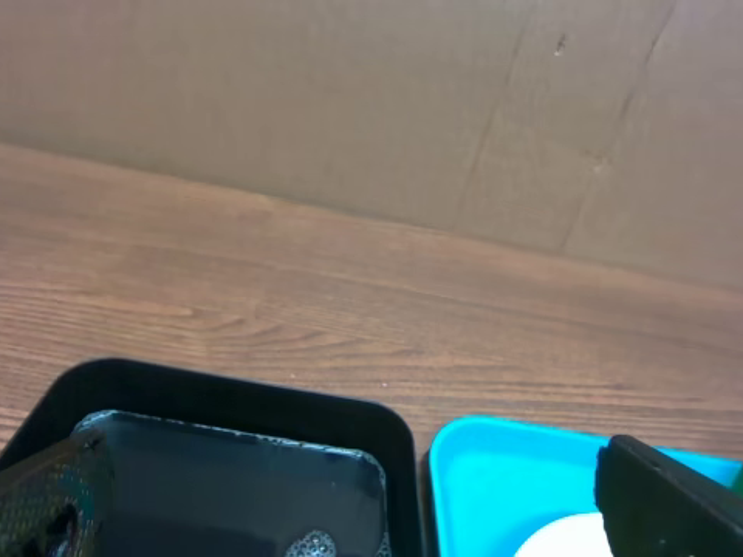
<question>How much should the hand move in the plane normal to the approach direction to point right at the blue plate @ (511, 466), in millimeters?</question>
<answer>Right 100 mm and down 177 mm.</answer>
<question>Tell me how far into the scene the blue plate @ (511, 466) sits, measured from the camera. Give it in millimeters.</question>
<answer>321 mm.</answer>
